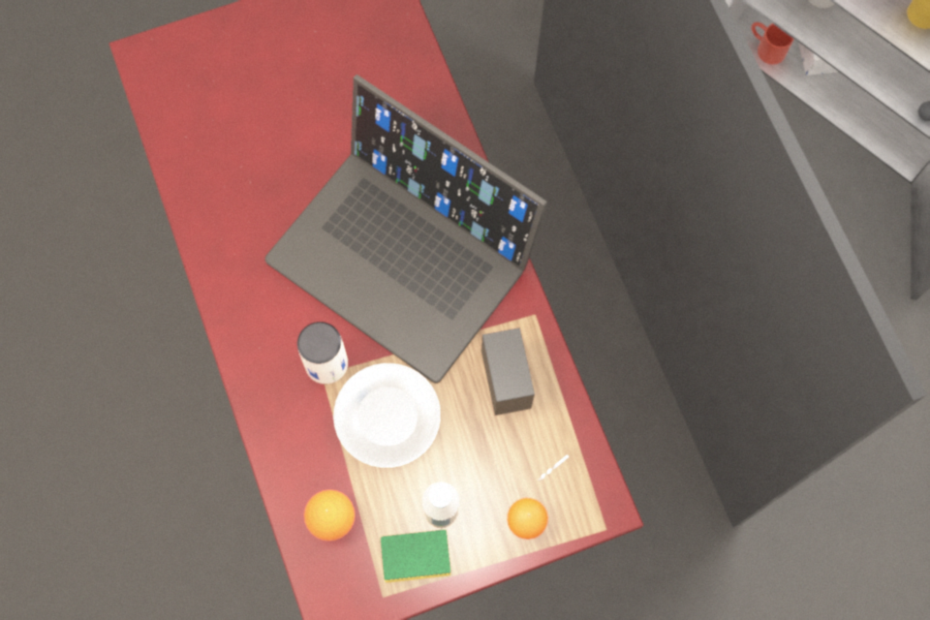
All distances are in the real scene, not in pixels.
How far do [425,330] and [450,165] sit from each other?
0.268 m

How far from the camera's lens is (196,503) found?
2.630m

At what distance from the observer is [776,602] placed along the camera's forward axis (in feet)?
8.461

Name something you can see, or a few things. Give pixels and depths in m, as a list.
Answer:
- block [507,371]: 1.896 m
- plate [387,415]: 1.963 m

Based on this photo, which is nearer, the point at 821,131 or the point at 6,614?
the point at 6,614

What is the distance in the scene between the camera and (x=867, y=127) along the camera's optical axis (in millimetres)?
2907

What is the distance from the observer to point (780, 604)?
8.455 ft

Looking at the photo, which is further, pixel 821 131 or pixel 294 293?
pixel 821 131

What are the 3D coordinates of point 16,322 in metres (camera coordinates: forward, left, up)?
(2.749, 0.972, -0.026)

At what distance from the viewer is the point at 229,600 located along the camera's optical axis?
2.569 metres

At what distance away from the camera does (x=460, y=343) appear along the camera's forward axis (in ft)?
6.535

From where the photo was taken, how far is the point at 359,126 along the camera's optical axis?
200.1cm

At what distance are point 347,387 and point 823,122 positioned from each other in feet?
4.896

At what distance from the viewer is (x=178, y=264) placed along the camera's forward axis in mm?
2794

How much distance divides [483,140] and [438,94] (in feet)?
2.491

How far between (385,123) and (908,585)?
148.3 centimetres

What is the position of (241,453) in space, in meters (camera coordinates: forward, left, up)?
(2.663, 0.469, -0.302)

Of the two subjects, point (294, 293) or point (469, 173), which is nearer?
point (469, 173)
